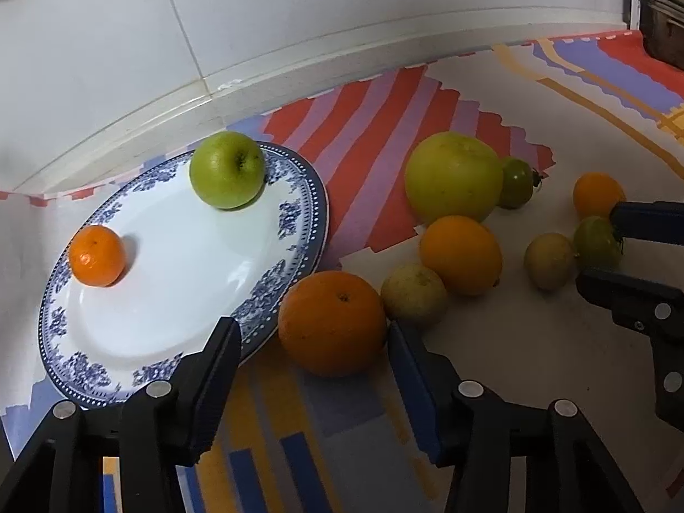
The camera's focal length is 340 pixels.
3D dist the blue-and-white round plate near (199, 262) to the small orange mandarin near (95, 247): 7.0 centimeters.
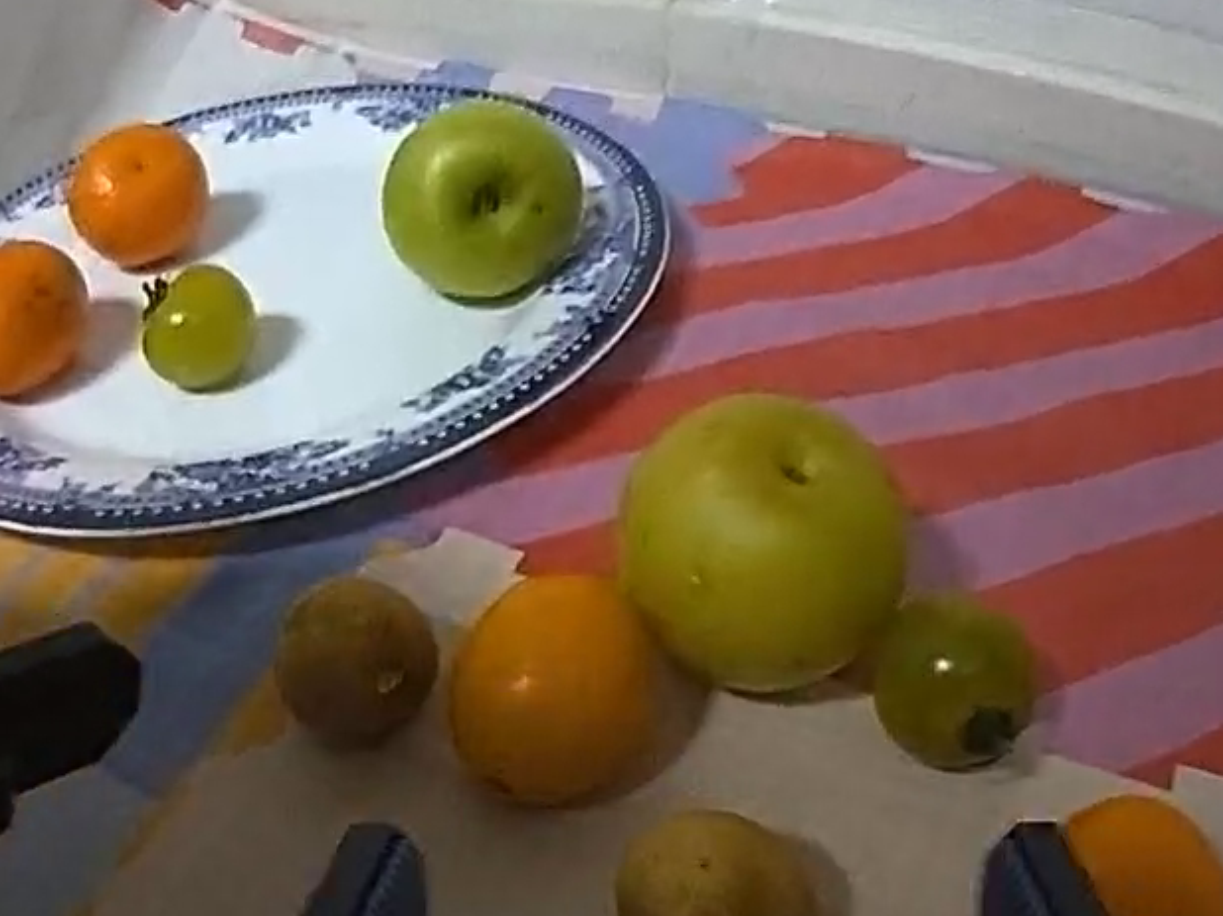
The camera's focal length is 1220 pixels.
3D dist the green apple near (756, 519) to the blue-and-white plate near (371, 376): 13.3 centimeters.
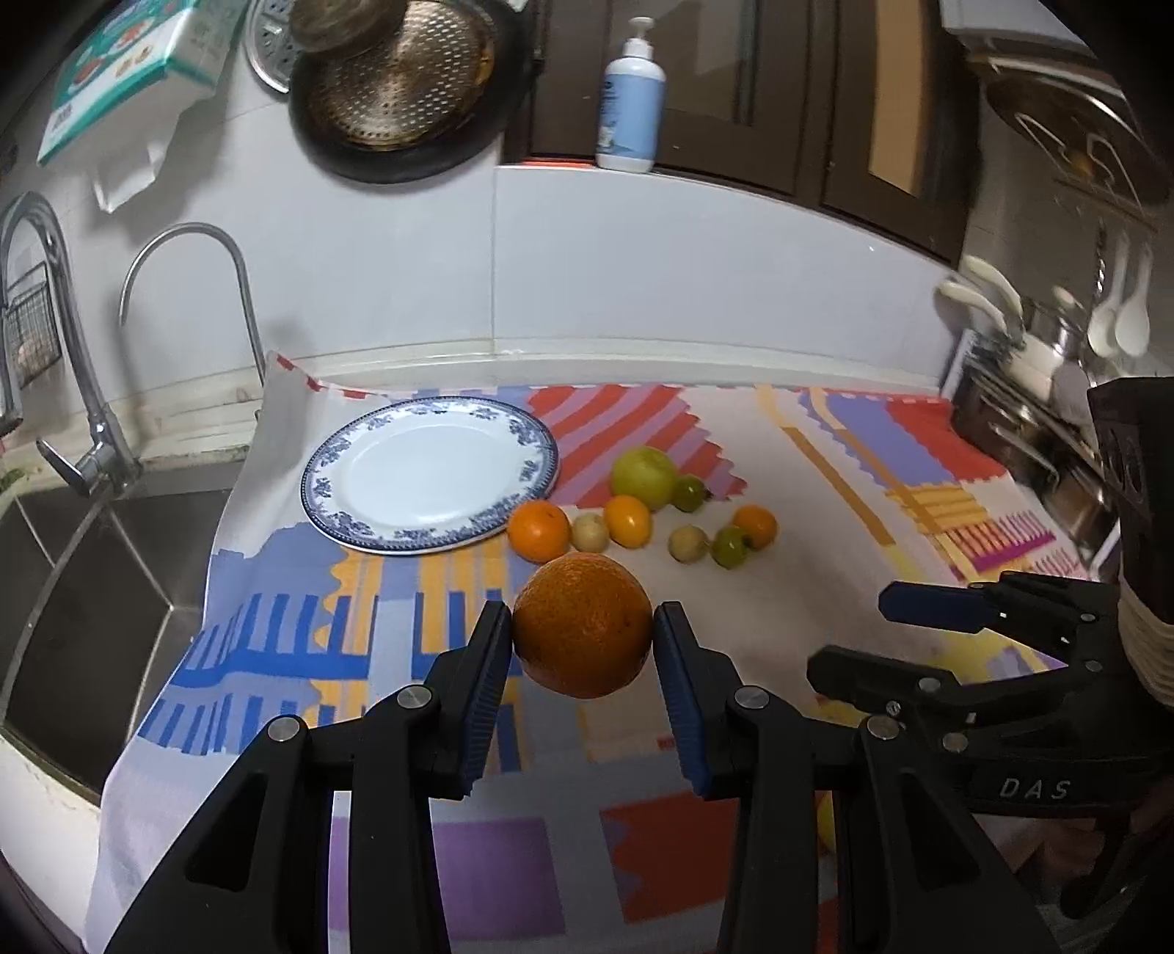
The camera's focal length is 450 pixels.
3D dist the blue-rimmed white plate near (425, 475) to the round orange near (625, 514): 17.2 centimeters.
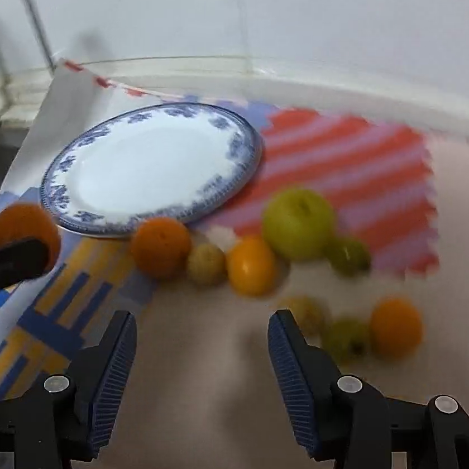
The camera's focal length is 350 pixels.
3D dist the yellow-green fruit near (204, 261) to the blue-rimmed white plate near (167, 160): 15.8 centimeters.
